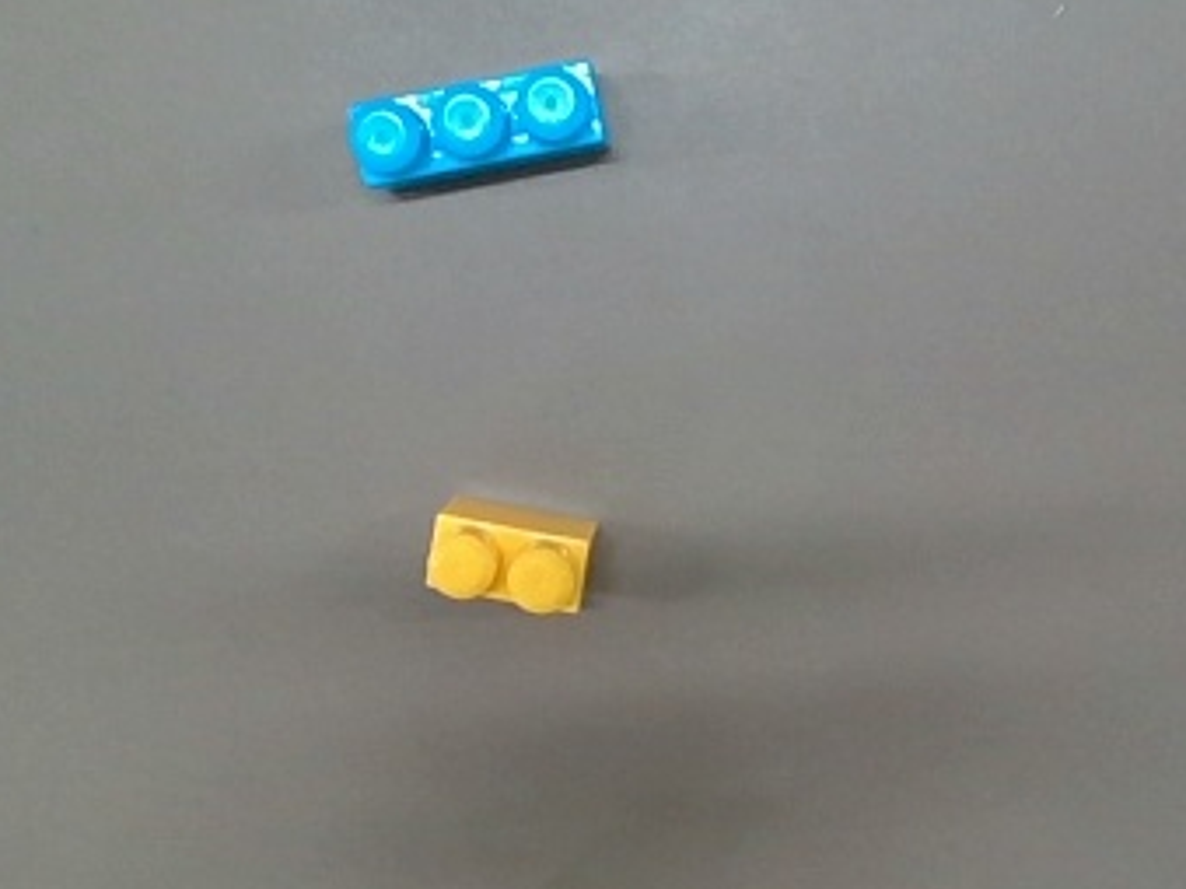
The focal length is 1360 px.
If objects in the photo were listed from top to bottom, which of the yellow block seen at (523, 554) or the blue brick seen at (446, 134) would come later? the yellow block
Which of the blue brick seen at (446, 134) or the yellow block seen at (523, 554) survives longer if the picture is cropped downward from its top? the yellow block
